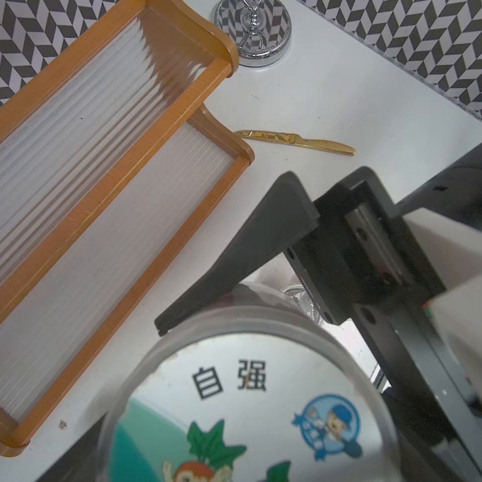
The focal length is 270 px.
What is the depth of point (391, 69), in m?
0.511
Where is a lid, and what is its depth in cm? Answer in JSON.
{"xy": [254, 21], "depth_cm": 48.6}
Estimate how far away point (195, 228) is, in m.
0.404
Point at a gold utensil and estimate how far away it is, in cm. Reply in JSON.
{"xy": [281, 137], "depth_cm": 46.2}
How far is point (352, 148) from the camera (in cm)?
46.8
